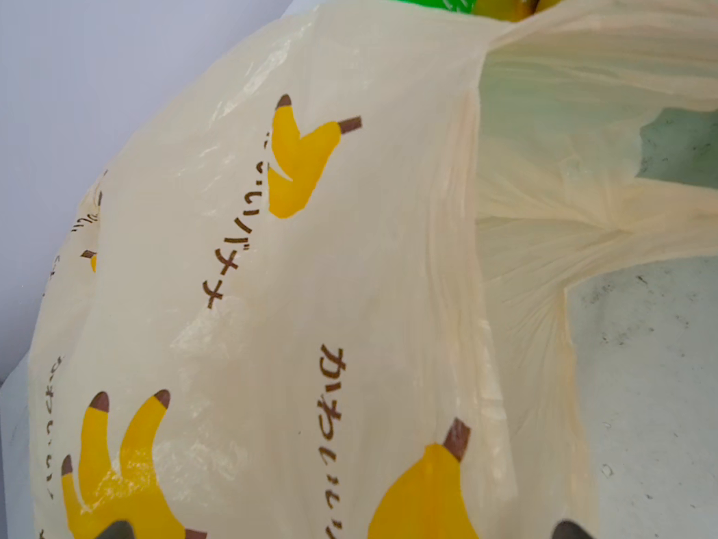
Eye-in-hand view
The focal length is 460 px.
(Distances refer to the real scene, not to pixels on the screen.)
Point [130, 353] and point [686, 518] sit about 0.223 m from each other.
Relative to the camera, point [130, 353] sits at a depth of 0.178 m.
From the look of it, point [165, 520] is 0.152 m from the camera.
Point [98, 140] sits 0.430 m from the camera.
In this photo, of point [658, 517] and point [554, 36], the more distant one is point [658, 517].
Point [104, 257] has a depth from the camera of 0.200 m.
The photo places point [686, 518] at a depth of 0.177 m.
